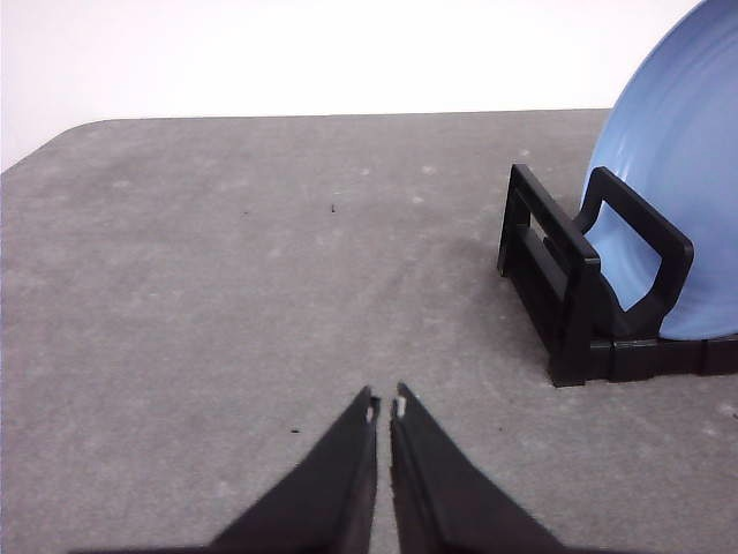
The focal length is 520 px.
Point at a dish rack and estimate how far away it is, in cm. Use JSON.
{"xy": [595, 339], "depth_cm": 27.9}
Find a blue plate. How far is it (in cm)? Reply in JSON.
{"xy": [667, 141], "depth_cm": 34.0}
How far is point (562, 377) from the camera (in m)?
0.28
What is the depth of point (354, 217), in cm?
44.8
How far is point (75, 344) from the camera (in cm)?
31.6
